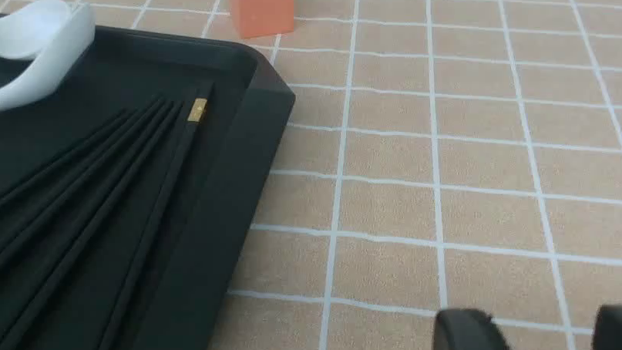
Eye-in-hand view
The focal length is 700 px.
Prompt: distance camera the chopsticks at (x=96, y=165)
Measure in mm. No need to be exact.
Response: about 347 mm

Prompt: The chopsticks at (x=96, y=165) is how far from the tray at (x=229, y=174) in mm? No need to be exact.
Response: about 75 mm

Prompt: How far do you reckon the spot at pixel (x=177, y=313) is from the spot at pixel (x=55, y=182) in mm? No need to be exact.
Response: about 121 mm

Prompt: Find the distance between the tray at (x=229, y=174) and the camera. Measure in mm. No need to be exact.
Response: about 323 mm

Prompt: what is distance of the spot at pixel (x=563, y=3) to the camera
Measure in mm. No need to be exact.
Response: about 508 mm

Prompt: I'd like to know the distance between the spot at pixel (x=38, y=85) and the spot at pixel (x=124, y=132). Measure in mm. No need to be exact.
Response: about 53 mm

Prompt: the spot at pixel (x=55, y=182) further than 200 mm from cam
Response: yes

Prompt: Compute the norm of the vector from the spot at pixel (x=565, y=147) to the spot at pixel (x=563, y=3). Measure in mm. No need to be exact.
Response: about 168 mm

